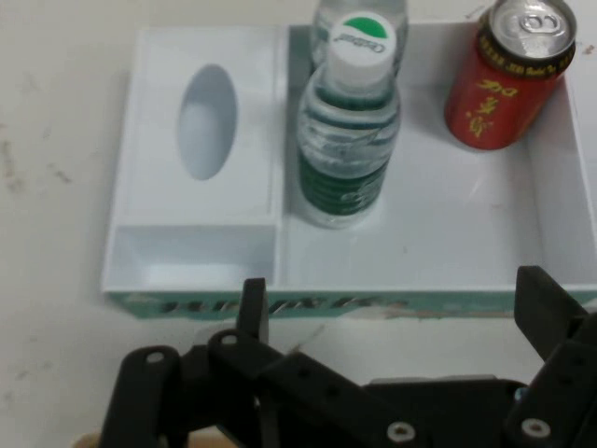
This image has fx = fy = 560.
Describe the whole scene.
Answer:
A white tray with a teal front edge sits on a pale surface, with a compartment and an oval opening on its left side. Clear bottles with green labels stand near its middle, and a red can with a black band and gold writing is in the upper right. Parts of a black gripper are visible along the bottom.
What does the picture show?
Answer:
A black robot gripper is in front of a white tray holding clear bottles with green labels and a red can.
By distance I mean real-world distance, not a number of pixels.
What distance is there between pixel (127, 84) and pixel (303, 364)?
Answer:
About 44.0 cm.
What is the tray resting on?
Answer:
It rests on a pale, off-white surface with some marks.
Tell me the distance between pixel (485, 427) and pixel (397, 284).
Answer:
About 31.2 cm.
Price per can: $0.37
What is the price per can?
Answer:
$0.37
